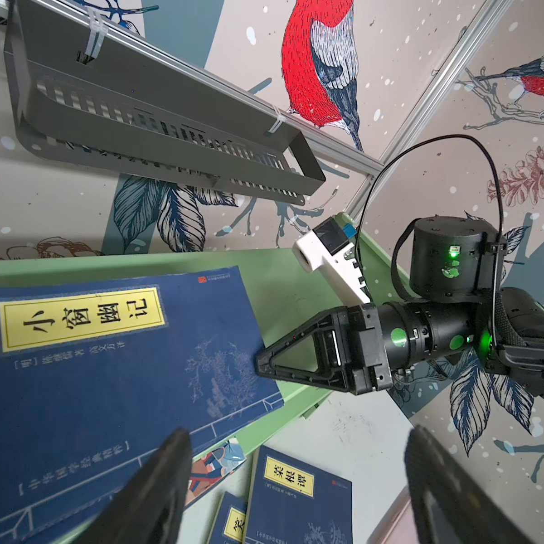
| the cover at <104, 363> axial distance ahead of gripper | 3.8 inches. |
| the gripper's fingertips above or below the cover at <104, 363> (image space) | Below. |
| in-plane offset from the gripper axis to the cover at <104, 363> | Left 5.1 inches; down 2.4 inches. |
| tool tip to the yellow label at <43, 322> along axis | 4.1 inches. |
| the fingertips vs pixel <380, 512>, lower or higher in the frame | Higher. |
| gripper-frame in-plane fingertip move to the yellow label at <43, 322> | Left 6.5 inches; down 1.3 inches. |
